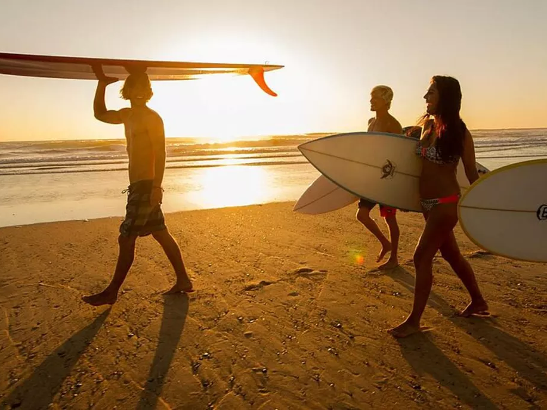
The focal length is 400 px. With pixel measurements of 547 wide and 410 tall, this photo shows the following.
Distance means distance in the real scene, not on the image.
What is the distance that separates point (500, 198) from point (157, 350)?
2.43 metres

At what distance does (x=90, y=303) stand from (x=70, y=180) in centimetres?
1055

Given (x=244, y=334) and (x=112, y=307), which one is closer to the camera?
(x=244, y=334)

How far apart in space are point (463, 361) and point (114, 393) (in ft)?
6.76

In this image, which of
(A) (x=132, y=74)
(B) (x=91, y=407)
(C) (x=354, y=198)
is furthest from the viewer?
(C) (x=354, y=198)

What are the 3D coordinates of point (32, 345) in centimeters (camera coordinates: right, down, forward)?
(-164, 96, 281)

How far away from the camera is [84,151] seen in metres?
30.2

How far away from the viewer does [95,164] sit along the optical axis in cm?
1830

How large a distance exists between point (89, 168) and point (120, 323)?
14709 millimetres

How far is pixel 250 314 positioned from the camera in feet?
10.4

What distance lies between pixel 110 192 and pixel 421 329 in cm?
888

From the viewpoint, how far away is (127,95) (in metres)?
3.40

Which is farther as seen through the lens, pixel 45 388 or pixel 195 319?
pixel 195 319

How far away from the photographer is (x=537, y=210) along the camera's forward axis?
7.95 ft

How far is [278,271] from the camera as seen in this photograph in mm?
4134

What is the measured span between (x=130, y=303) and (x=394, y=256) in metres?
2.59

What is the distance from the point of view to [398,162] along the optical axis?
11.4ft

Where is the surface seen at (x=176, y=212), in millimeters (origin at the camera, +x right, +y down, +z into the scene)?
(-1764, 136, 7429)

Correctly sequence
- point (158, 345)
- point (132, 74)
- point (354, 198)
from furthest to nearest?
point (354, 198) → point (132, 74) → point (158, 345)

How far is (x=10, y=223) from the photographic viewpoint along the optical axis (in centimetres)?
670

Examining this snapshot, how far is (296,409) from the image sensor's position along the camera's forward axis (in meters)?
2.08

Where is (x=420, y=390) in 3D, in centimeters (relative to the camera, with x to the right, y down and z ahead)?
(81, 102, 220)

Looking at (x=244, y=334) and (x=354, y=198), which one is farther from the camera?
(x=354, y=198)
